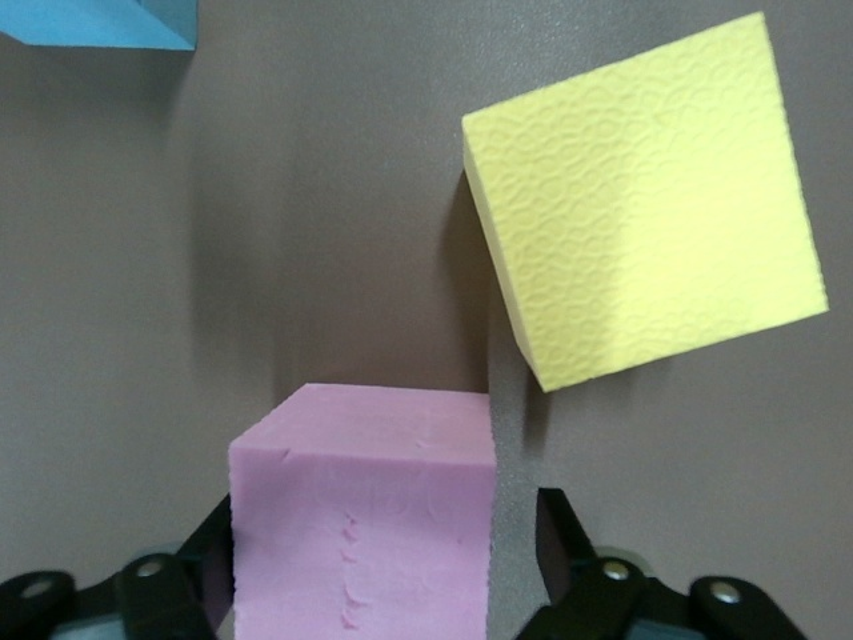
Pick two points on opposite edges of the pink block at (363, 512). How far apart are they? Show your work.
True size ≈ 6.1 cm
Endpoints: (232, 512), (491, 512)
Size in the image = 491 − 232 = 259 px
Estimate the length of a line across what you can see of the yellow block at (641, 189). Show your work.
True size ≈ 5.9 cm
Endpoints: (607, 67), (687, 348)
Size in the image = √((687 − 607)² + (348 − 67)²) = 292 px
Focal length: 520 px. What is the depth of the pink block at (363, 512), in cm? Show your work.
Depth = focal length × true size ÷ size in the image = 520 × 6.1 ÷ 259 = 12.2 cm
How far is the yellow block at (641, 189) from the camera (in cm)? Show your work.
Depth = focal length × true size ÷ size in the image = 520 × 5.9 ÷ 292 = 10.5 cm
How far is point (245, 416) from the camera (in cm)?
18.3
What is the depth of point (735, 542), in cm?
17.6
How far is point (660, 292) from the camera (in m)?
0.106
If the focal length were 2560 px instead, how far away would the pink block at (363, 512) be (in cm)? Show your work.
Depth = focal length × true size ÷ size in the image = 2560 × 6.1 ÷ 259 = 60.3 cm
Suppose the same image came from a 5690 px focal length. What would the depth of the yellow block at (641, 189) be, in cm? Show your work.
Depth = focal length × true size ÷ size in the image = 5690 × 5.9 ÷ 292 = 115.0 cm
